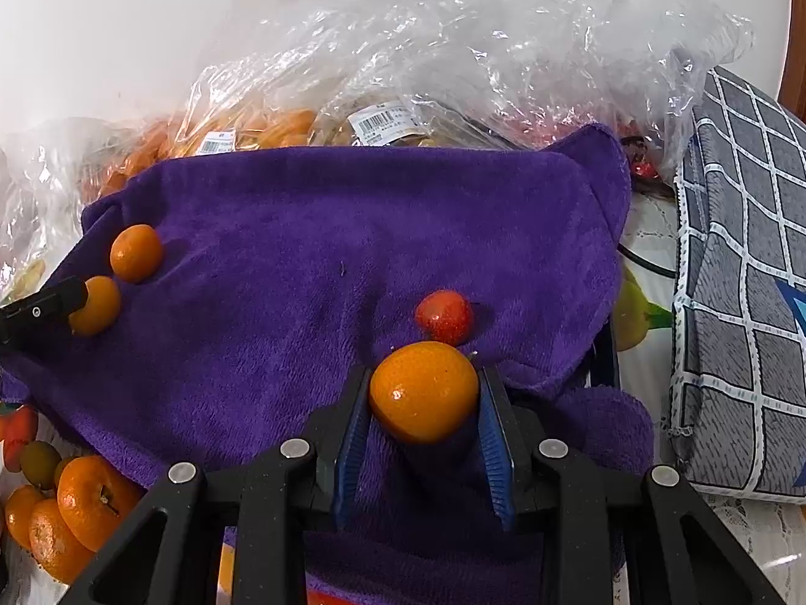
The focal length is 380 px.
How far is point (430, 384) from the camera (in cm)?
10.3
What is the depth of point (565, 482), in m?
0.065
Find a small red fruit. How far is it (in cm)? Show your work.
Pixel: (443, 315)
Opposite edges: (425, 297), (467, 338)
Apparent size = sqrt((467 - 425)^2 + (338 - 297)^2) = 59 px
Physical size: about 2.3 cm
Distance = focal length * physical size / apparent size = 380 * 2.3 / 59 = 14.8 cm
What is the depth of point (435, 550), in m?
0.097
